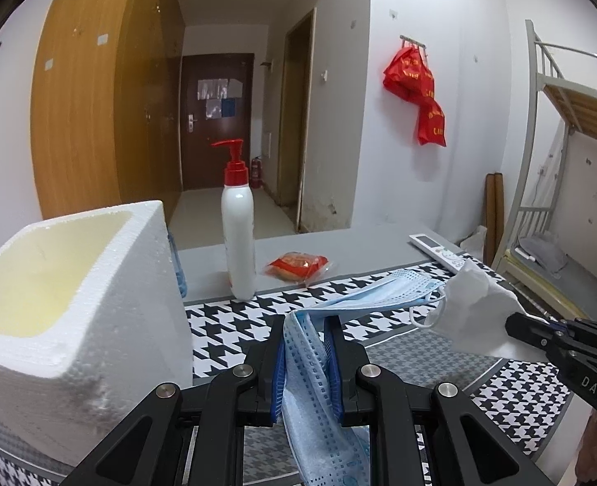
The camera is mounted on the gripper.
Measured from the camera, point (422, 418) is 0.06 m away.
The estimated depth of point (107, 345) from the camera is 0.07 m.
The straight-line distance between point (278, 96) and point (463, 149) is 1.99 m.
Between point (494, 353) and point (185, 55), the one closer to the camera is point (494, 353).
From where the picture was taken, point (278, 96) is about 2.51 m away.
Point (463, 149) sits 1.49 m from the camera.
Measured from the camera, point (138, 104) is 1.24 m away.
